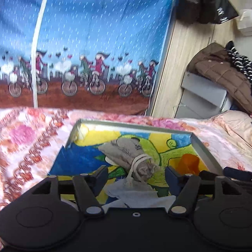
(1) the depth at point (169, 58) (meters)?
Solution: Roughly 0.935 meters.
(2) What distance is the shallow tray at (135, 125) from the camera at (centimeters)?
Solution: Roughly 41.5 centimeters.
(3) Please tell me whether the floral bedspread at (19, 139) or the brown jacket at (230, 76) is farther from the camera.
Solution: The brown jacket.
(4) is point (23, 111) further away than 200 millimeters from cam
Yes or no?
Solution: Yes.
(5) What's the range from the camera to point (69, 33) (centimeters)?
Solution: Roughly 64.4 centimeters.
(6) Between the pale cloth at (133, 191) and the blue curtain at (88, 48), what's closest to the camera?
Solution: The pale cloth.
